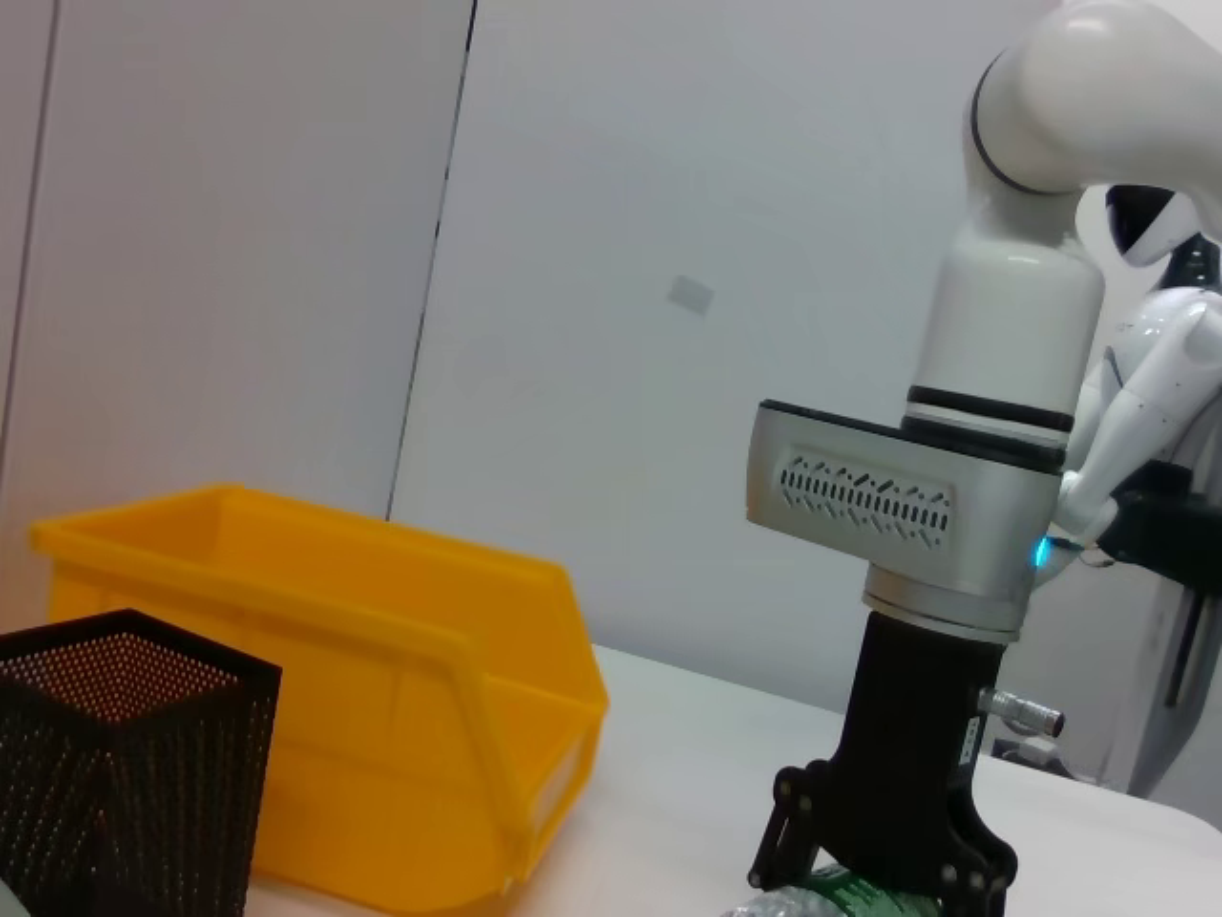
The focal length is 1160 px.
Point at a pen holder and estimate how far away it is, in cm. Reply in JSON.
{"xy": [126, 782], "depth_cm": 33.2}
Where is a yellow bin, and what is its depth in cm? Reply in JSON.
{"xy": [304, 690], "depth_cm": 44.1}
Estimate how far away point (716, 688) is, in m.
0.80
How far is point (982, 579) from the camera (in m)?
0.40
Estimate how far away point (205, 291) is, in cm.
60.9
